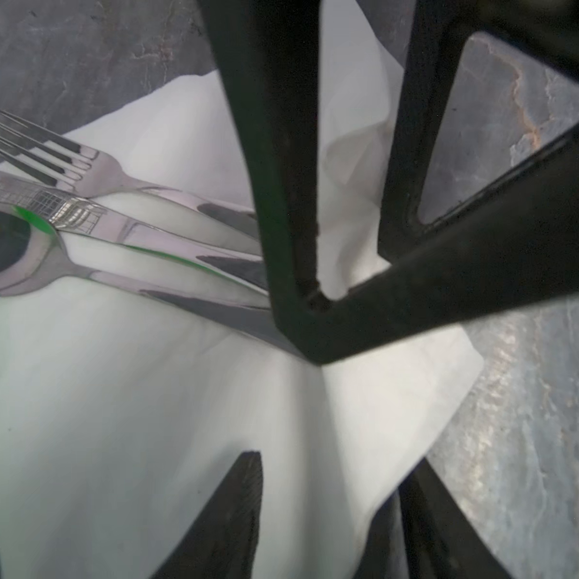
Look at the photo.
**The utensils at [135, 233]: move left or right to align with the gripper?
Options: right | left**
right

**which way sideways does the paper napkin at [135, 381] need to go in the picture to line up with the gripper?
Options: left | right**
right

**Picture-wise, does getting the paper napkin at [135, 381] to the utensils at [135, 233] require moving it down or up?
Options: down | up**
up

